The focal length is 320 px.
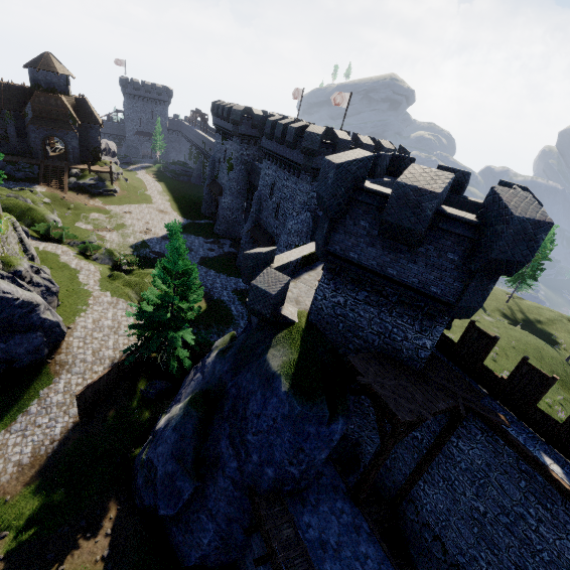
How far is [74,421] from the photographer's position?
17.8 m

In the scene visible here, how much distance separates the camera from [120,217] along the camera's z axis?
150ft

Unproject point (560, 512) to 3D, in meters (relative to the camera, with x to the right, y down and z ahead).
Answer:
(8.10, 6.69, 9.68)

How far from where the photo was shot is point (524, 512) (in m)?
10.5

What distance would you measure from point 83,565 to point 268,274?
1498 cm

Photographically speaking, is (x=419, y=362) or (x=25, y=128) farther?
(x=25, y=128)

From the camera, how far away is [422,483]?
13.9 m

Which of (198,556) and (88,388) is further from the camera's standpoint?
(88,388)

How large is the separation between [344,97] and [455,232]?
33849mm

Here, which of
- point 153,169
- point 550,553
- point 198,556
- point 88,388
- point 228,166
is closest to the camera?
point 550,553

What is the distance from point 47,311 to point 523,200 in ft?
76.2

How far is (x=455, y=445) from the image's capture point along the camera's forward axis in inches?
493

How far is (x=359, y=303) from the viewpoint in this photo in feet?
42.5

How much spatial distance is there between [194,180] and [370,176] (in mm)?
66100

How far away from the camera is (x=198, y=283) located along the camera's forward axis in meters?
20.3

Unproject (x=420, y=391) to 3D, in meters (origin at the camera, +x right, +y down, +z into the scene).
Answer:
(4.75, 3.74, 11.46)

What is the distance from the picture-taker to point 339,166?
10.8m

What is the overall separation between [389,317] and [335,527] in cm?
791

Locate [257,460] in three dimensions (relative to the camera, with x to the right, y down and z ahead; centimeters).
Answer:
(-110, 689, 1244)

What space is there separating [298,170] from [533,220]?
22.8 metres

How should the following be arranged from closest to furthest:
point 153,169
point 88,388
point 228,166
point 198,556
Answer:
point 198,556, point 88,388, point 228,166, point 153,169

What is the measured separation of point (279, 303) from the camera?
1511 cm

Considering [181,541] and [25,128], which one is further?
[25,128]
